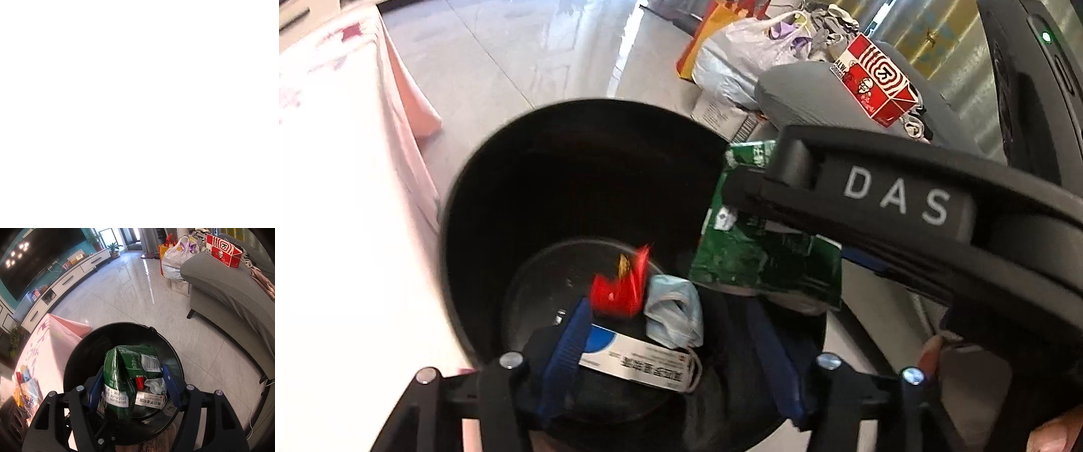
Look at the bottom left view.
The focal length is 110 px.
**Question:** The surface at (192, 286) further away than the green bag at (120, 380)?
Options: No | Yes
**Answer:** Yes

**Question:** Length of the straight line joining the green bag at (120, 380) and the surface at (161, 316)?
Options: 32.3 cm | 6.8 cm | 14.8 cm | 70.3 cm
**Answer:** 70.3 cm

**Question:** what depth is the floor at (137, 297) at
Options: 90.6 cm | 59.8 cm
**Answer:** 90.6 cm

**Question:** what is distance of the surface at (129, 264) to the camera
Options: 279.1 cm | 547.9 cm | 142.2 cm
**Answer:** 142.2 cm

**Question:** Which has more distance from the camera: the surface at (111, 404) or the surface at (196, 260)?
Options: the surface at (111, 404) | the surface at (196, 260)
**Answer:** the surface at (196, 260)

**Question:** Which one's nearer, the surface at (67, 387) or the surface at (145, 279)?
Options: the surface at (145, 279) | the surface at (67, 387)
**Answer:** the surface at (67, 387)

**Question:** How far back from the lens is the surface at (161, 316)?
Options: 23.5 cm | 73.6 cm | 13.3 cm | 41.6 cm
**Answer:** 73.6 cm

